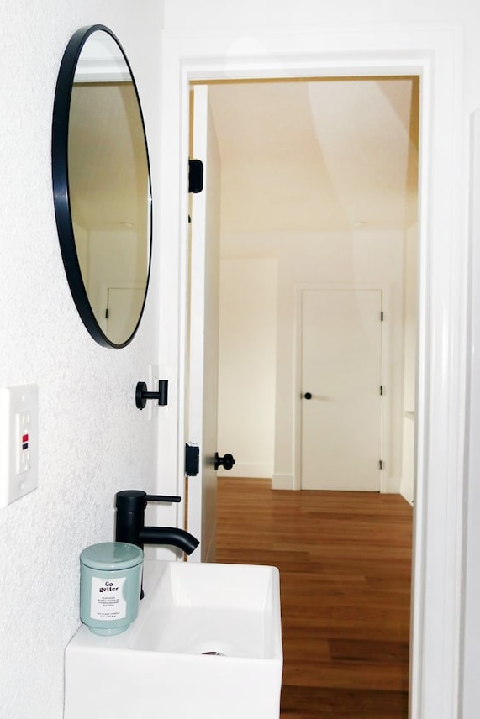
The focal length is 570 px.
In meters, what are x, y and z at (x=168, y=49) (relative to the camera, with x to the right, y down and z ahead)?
(-0.18, -0.80, 1.46)

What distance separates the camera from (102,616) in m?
0.83

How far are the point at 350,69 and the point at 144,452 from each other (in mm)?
1105

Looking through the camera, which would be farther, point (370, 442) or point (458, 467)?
point (370, 442)

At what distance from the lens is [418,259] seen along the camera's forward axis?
4.92ft

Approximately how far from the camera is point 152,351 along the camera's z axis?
1.42 metres

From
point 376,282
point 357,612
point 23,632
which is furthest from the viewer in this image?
point 376,282

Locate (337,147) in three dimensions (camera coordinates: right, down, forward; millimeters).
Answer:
(570, -1240, 3314)

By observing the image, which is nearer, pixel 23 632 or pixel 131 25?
pixel 23 632

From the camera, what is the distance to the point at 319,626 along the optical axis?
2769 millimetres

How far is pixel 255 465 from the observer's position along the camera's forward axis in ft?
19.8

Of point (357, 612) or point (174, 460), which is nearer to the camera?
point (174, 460)

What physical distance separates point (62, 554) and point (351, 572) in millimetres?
3029

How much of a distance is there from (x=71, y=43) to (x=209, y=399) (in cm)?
118

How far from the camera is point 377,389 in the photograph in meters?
5.45

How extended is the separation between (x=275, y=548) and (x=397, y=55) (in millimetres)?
3194

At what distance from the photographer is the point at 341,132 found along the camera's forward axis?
3105 millimetres

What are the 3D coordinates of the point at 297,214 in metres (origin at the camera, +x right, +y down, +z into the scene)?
(0.49, -1.23, 4.83)

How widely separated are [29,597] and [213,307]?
1.31m

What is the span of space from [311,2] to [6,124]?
1136 mm

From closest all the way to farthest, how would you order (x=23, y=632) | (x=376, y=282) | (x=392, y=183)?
(x=23, y=632)
(x=392, y=183)
(x=376, y=282)

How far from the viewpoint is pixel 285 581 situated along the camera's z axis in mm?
3308

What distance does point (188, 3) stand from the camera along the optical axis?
1459 mm
